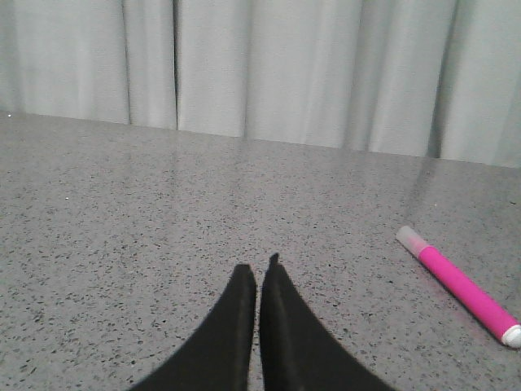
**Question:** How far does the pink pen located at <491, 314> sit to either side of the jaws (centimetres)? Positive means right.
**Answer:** +14.9

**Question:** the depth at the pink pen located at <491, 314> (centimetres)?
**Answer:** 25.9

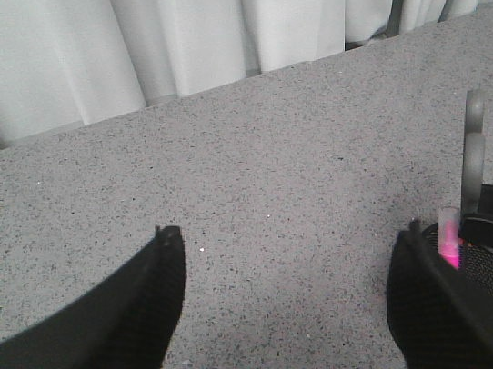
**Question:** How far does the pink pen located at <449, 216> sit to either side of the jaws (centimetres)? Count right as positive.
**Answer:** +9.5

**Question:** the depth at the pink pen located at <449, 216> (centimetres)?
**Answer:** 26.5

